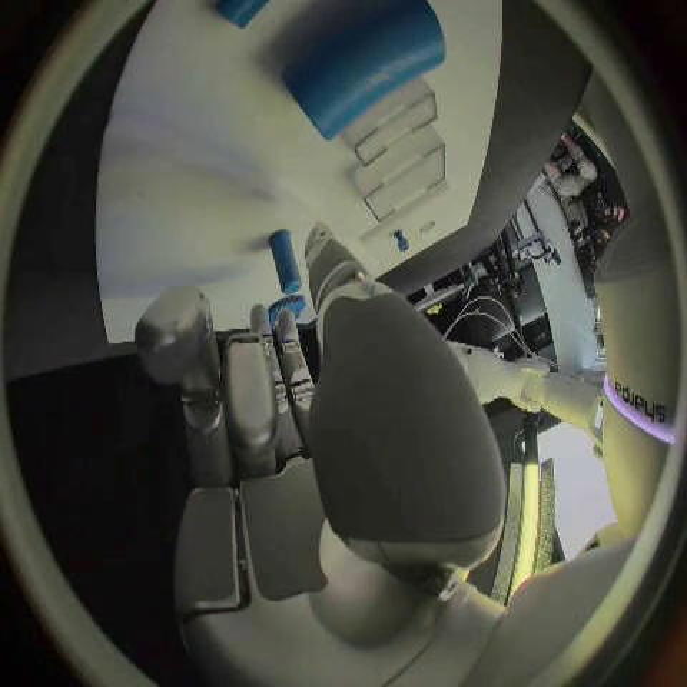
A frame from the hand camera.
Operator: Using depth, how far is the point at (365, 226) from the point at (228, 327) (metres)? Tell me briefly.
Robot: The point at (365, 226) and the point at (228, 327) are 0.224 m apart.
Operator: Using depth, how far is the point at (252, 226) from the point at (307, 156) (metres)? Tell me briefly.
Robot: The point at (252, 226) and the point at (307, 156) are 0.059 m apart.
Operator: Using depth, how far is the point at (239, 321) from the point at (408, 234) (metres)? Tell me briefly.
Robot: The point at (239, 321) and the point at (408, 234) are 0.261 m apart.
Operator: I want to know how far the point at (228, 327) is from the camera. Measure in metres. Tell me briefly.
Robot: The camera sees the point at (228, 327) at a depth of 0.264 m.
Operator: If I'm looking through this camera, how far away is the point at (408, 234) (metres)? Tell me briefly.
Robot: The point at (408, 234) sits 0.235 m from the camera.
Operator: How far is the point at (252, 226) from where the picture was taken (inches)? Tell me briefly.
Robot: Relative to the camera, the point at (252, 226) sits at a depth of 5.0 in.
